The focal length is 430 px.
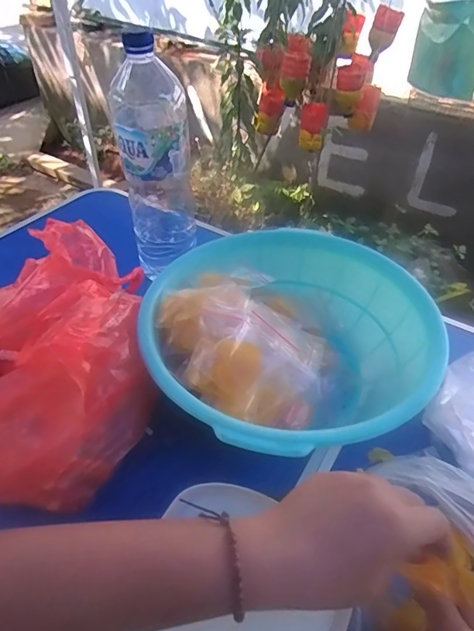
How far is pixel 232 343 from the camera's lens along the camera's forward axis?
408mm

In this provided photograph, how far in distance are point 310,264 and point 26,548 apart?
43.9 centimetres

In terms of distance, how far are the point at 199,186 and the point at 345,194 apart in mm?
701

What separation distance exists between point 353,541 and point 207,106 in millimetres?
1963

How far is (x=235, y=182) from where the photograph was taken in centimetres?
140.7

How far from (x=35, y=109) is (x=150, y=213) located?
2.341 metres

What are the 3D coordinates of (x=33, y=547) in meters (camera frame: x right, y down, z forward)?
(-0.114, 0.130, 0.241)

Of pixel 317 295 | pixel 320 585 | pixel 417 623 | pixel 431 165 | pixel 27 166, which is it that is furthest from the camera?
pixel 27 166

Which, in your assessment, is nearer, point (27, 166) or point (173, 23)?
point (173, 23)

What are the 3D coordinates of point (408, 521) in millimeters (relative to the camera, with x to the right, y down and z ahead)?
(103, 124, 258)

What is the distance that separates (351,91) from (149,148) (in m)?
0.996

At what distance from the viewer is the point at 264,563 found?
0.812ft

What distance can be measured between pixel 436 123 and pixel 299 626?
1.611 metres

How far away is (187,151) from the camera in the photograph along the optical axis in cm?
51.2

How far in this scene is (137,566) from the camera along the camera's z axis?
0.812ft

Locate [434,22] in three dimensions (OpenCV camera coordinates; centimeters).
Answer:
(49.8, -73.8, 108.5)

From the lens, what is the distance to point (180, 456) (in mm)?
454

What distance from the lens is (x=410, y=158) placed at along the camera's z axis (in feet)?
5.257

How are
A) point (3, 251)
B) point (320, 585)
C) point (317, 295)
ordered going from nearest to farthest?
1. point (320, 585)
2. point (317, 295)
3. point (3, 251)

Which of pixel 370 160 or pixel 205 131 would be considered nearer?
pixel 370 160

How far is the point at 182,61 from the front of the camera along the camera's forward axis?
177.2cm

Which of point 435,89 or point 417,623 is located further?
point 435,89

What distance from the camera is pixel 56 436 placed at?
0.352 m
